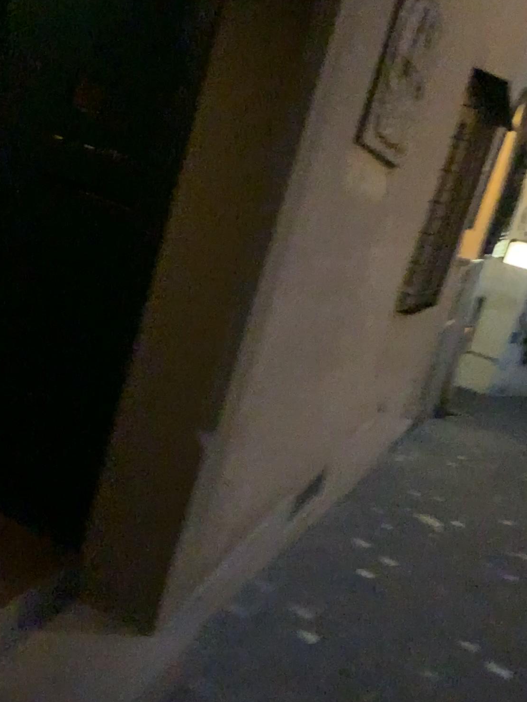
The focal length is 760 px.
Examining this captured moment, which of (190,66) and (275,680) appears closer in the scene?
(190,66)

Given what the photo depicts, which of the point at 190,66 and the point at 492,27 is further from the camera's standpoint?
the point at 492,27

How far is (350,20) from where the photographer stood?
7.10 feet

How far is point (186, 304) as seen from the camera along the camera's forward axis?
2.08m

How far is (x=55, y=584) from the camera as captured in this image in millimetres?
2292

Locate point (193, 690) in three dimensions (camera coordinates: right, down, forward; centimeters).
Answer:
(-22, 105, 236)

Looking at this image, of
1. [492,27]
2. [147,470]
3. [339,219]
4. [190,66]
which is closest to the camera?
[190,66]

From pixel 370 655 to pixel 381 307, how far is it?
2.12m

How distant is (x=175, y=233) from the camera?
81.3 inches

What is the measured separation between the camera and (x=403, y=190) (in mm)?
4055

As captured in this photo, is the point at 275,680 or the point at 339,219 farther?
the point at 339,219

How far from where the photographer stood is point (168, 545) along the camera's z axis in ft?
7.44

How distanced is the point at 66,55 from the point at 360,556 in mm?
3211

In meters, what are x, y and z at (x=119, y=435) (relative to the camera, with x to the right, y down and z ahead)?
(-0.42, 0.25, 2.21)

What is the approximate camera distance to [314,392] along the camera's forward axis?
3.73 m

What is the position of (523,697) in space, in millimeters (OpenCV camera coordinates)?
(1111, 1481, 3293)

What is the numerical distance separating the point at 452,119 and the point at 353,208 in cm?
209

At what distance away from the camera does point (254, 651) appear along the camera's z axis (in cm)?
275

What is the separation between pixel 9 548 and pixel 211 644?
0.85 metres

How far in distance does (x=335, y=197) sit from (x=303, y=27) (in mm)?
882

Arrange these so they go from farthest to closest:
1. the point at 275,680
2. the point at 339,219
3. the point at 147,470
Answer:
1. the point at 339,219
2. the point at 275,680
3. the point at 147,470

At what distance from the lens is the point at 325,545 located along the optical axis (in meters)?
4.29

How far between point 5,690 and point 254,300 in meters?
1.22
